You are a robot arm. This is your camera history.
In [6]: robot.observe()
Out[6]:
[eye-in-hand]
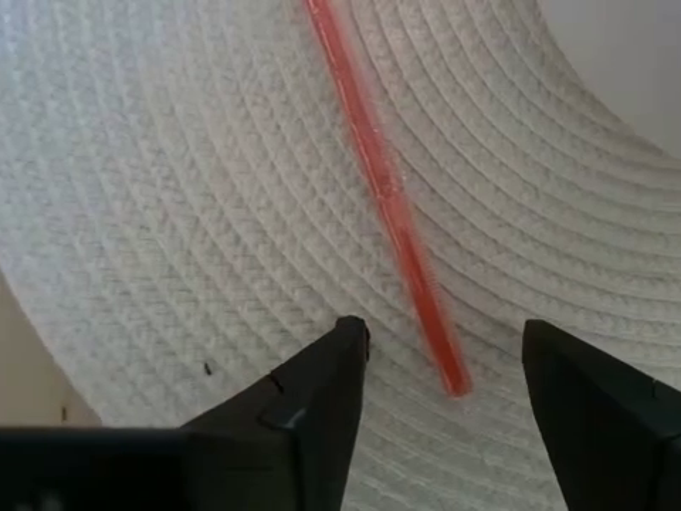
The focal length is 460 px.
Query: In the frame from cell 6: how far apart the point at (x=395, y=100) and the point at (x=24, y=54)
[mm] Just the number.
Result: 85
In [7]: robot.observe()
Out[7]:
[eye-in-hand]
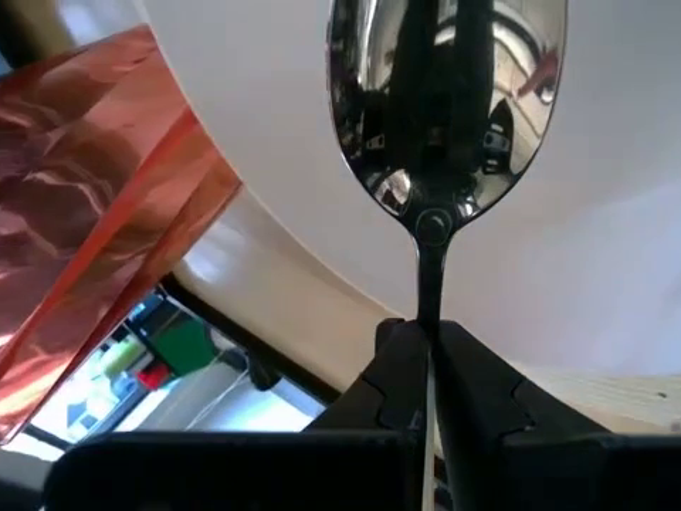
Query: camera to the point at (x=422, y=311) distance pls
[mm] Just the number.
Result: 101
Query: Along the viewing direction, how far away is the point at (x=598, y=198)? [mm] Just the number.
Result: 147
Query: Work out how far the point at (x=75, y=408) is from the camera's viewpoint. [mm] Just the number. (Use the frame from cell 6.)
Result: 106
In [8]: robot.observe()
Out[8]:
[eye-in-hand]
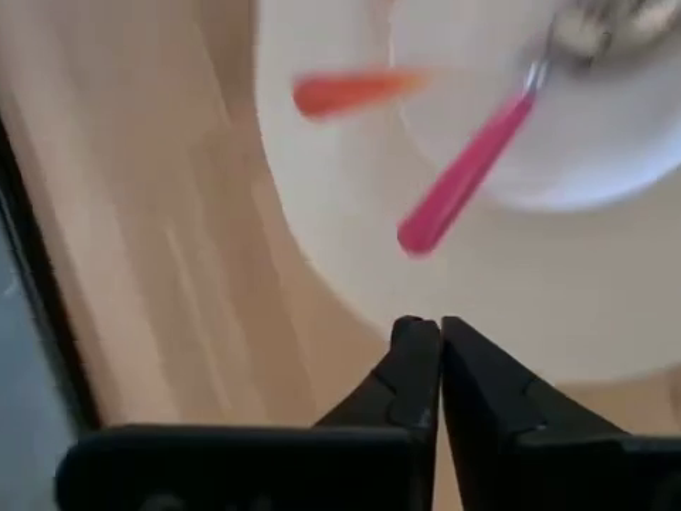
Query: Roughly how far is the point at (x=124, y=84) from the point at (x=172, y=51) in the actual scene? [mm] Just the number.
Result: 54
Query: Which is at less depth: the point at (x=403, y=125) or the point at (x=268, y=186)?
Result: point at (x=403, y=125)
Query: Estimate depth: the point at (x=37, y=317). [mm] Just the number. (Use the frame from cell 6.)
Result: 108
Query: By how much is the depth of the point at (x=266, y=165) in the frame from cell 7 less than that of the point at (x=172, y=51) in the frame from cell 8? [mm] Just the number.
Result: 72
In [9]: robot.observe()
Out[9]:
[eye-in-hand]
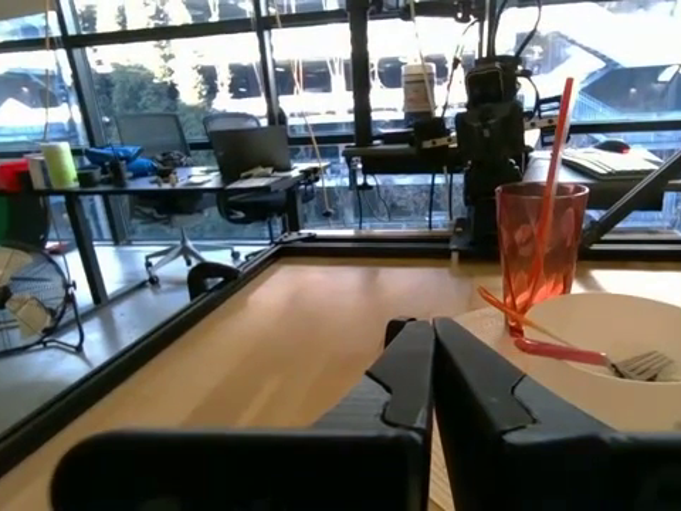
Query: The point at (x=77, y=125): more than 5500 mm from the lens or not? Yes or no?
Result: no
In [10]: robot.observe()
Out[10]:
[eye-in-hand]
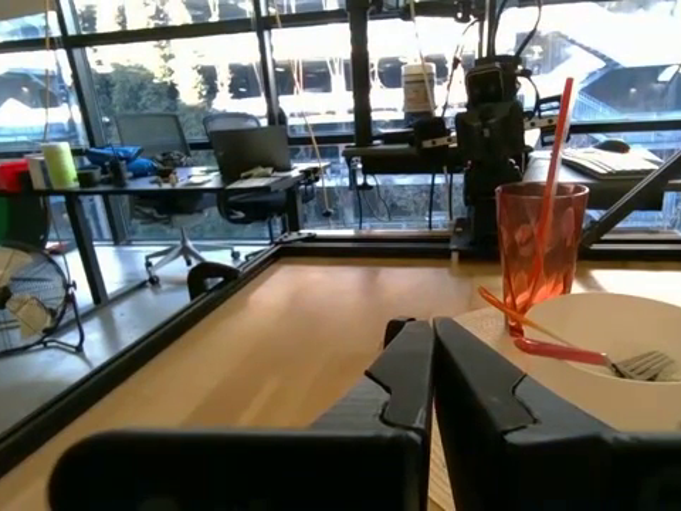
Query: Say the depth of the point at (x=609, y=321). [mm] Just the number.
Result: 425
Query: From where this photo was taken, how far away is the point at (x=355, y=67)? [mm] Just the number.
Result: 1139
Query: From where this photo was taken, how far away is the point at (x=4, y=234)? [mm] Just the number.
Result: 2860
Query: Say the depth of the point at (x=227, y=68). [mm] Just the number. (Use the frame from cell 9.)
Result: 3397
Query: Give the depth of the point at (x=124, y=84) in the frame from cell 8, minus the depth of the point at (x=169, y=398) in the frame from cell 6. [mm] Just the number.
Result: 267
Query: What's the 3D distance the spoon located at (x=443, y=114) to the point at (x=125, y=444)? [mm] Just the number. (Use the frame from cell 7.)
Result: 76
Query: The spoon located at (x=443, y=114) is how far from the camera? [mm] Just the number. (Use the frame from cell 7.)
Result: 89
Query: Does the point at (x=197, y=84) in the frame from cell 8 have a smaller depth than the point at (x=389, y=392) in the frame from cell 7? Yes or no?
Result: no
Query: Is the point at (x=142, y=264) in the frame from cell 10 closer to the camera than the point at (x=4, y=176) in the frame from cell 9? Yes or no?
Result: no
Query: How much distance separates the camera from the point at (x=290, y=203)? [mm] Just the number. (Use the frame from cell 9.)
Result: 2296
